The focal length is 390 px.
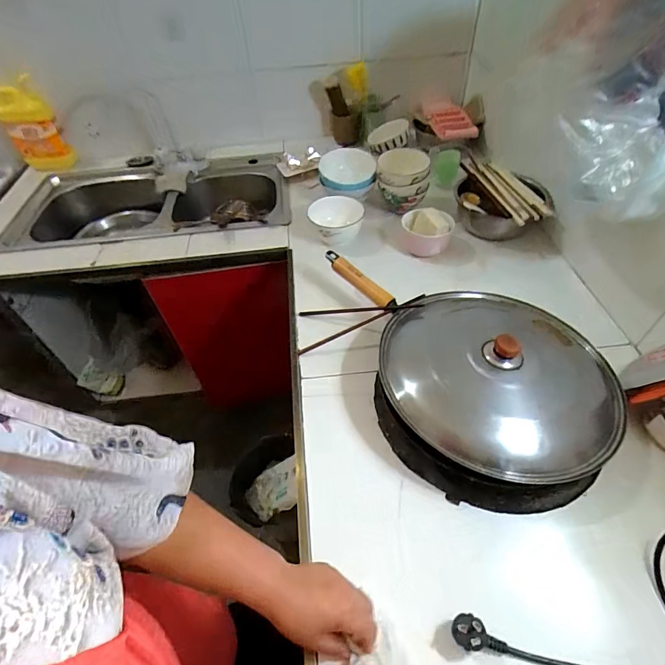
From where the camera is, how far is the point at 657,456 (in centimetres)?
56.7

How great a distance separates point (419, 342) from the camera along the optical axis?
65.8 centimetres

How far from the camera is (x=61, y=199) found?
3.999 ft

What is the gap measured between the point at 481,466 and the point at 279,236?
0.719 meters

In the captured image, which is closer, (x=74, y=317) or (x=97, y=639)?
(x=97, y=639)

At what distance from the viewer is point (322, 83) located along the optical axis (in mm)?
1043

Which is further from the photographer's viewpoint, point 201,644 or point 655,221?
point 655,221

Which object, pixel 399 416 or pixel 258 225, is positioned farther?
pixel 258 225

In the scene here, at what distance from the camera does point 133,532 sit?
1.036ft

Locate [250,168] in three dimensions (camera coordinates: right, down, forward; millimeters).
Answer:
(-246, -489, 1177)

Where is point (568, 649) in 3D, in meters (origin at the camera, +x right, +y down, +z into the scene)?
(0.276, 0.370, 0.460)

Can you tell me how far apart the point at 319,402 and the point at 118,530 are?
1.235 feet

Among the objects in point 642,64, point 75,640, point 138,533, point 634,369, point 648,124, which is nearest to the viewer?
point 75,640

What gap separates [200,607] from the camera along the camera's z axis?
552 millimetres

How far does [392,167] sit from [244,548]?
0.765m

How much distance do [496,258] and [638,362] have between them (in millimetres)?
347

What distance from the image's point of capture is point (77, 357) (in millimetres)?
1406

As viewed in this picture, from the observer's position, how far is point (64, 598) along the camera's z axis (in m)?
0.210

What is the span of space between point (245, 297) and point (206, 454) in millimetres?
533

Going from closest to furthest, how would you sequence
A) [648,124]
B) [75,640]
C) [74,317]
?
1. [75,640]
2. [648,124]
3. [74,317]

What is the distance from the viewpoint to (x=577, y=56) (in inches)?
19.71

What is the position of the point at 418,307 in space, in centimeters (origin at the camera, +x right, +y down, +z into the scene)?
(14.8, -4.3, 67.8)

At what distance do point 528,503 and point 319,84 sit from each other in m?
1.080
